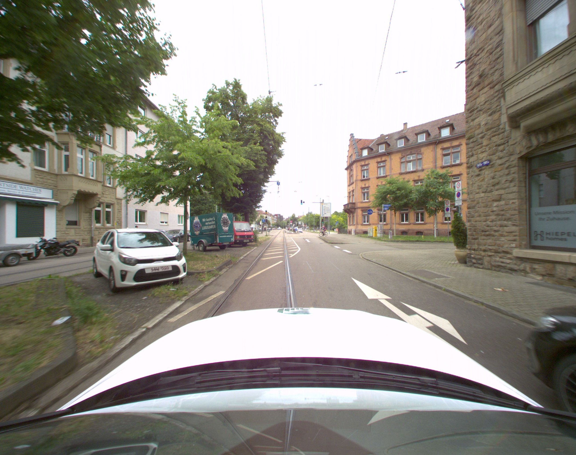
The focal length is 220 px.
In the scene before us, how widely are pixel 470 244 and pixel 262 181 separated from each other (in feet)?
51.6

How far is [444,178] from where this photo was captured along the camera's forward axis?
20667mm

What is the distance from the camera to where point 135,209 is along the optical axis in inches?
892

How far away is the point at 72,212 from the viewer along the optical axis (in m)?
16.0

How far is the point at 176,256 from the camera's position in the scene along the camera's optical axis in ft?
19.0

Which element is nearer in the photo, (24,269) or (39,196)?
(24,269)

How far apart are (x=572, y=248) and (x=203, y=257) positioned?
11.5 m

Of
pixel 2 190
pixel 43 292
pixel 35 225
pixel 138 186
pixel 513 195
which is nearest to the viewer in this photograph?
pixel 43 292

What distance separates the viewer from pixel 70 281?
5939mm

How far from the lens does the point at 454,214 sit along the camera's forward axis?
812 centimetres

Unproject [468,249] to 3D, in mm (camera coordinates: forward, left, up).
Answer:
(7571, -6182, -800)

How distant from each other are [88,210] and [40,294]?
16.8m

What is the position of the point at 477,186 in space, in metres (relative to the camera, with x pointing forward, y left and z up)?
(7.20, -6.19, 1.30)

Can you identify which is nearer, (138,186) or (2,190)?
(138,186)

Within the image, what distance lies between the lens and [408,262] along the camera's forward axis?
889cm

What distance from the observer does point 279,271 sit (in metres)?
7.57

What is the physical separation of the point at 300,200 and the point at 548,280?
3318 centimetres

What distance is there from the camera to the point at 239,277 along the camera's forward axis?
20.9ft

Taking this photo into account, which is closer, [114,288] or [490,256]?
[114,288]

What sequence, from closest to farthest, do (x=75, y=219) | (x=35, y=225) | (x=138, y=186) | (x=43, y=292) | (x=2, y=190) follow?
(x=43, y=292), (x=138, y=186), (x=2, y=190), (x=35, y=225), (x=75, y=219)

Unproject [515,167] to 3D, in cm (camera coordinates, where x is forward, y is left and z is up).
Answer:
(608, -631, 163)

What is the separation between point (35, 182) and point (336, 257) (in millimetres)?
19007

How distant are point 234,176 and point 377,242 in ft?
48.6
